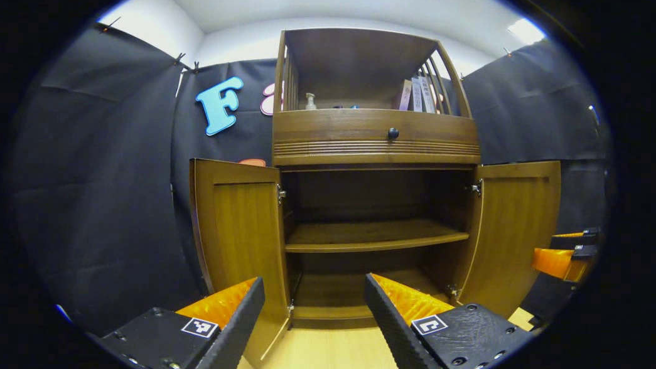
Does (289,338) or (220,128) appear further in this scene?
(220,128)

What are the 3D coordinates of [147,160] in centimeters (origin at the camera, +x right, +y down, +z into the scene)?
(-72.5, -12.2, 56.0)

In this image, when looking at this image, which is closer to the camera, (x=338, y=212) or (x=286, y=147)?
(x=286, y=147)

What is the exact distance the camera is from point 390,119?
425mm

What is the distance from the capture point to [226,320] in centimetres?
7.2

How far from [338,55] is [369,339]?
111.3cm

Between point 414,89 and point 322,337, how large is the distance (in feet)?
3.264

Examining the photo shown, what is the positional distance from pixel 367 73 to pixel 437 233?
2.484 feet

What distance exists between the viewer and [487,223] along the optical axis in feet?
1.274

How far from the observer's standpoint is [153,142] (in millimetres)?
589

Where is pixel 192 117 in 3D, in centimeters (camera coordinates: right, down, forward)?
(-64.8, -37.8, 76.1)

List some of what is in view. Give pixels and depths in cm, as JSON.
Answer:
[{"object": "wooden shoe cabinet", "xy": [376, 144], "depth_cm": 42.3}, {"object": "inner shelf", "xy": [373, 235], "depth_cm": 51.9}, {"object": "small bottle", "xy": [311, 102], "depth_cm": 71.4}]

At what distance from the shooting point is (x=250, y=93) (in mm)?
830

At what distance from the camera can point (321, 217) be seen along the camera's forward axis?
0.750 metres

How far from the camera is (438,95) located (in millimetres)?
578

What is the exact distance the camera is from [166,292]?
518 mm

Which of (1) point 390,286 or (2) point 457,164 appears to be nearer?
(1) point 390,286

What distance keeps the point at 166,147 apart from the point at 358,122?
81.4cm
